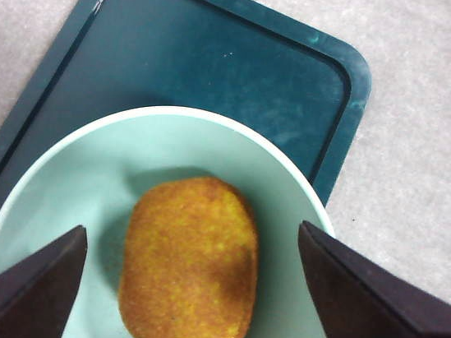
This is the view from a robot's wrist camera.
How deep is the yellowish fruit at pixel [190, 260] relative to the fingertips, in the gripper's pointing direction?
1.3 cm
